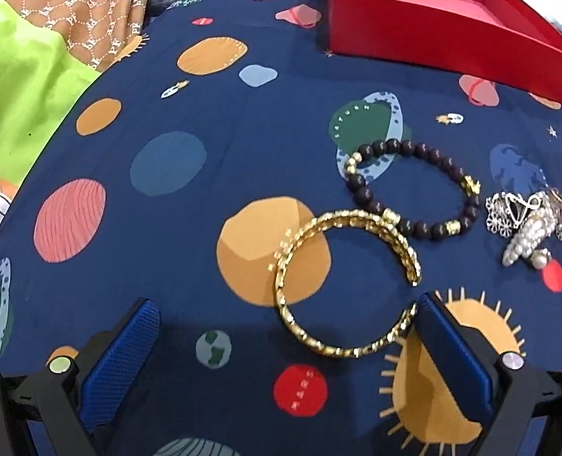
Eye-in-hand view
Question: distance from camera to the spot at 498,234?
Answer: 5 inches

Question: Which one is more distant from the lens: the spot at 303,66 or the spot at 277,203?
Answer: The spot at 303,66

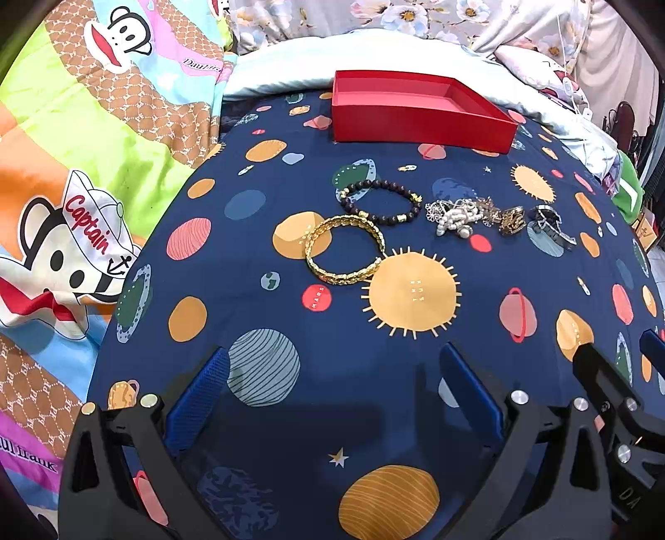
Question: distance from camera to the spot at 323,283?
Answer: 7 inches

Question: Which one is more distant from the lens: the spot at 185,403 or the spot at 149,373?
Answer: The spot at 149,373

